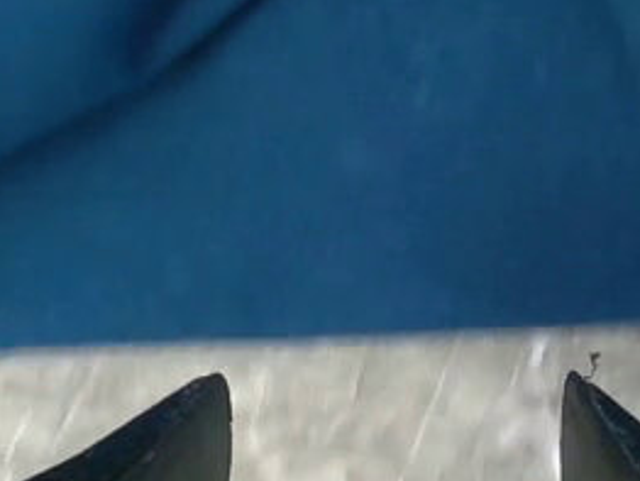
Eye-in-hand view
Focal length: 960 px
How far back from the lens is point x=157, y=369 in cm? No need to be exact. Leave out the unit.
22
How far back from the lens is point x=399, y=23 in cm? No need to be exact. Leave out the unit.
18
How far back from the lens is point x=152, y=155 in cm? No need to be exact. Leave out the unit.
20
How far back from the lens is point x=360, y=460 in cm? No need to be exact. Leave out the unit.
22
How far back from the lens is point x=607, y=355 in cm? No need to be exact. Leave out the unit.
20
